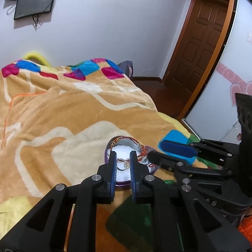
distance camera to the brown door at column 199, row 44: 120.7 centimeters
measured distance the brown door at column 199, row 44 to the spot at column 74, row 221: 204.3 centimeters
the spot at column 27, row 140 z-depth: 18.4 centimeters
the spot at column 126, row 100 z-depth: 37.4 centimeters
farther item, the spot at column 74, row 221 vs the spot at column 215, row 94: The spot at column 215, row 94
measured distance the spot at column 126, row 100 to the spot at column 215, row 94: 98.6 centimeters
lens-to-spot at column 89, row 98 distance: 29.9 centimeters
